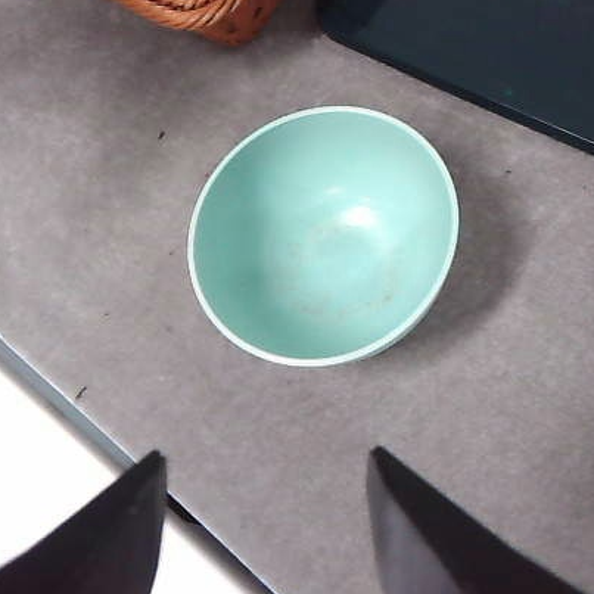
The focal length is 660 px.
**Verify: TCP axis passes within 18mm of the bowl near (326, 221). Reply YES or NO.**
NO

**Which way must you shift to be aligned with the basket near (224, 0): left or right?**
Left, no doubt.

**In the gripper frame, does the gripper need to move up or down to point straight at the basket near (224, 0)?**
Move up.

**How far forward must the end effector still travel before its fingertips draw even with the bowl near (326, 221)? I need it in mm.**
233mm from the fingertips.

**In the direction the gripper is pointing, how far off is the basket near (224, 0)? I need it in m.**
Around 0.264m forward.

